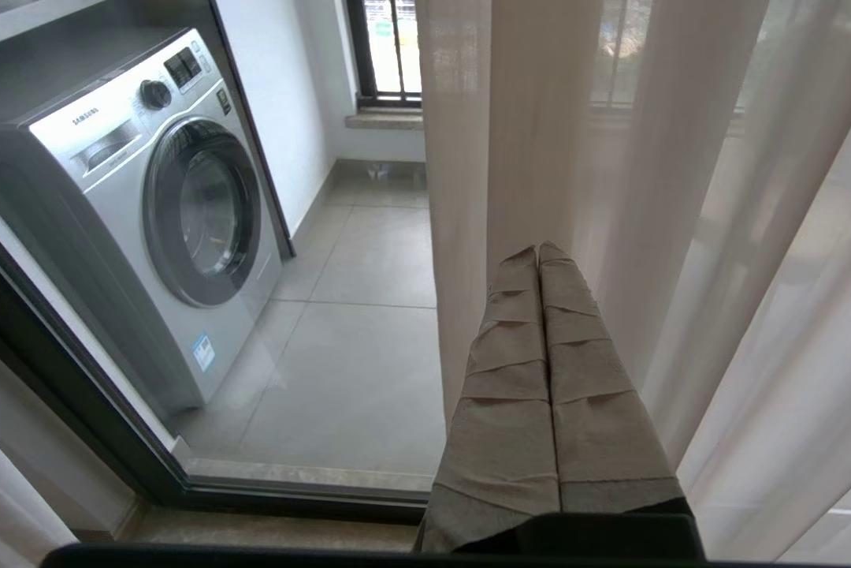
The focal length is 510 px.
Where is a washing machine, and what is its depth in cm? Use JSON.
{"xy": [130, 196], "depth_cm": 100.4}
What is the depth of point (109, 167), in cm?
95.8
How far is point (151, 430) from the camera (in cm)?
104.9
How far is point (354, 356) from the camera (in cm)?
145.6
